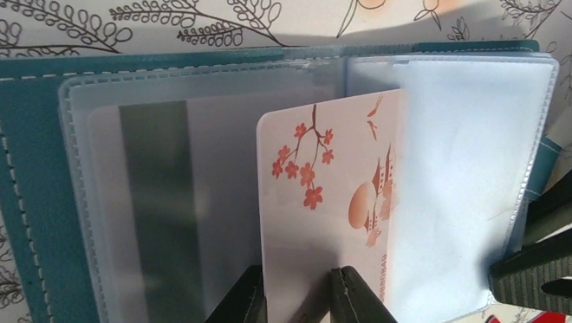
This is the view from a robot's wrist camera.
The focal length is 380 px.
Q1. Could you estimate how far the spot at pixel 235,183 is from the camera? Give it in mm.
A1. 88

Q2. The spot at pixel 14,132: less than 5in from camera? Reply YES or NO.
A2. YES

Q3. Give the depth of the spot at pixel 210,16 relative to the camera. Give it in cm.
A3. 8.2

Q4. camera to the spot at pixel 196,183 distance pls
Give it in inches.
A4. 3.3

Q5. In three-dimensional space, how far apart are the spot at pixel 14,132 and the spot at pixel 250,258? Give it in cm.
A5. 5.7

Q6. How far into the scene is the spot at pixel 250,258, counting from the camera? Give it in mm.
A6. 96

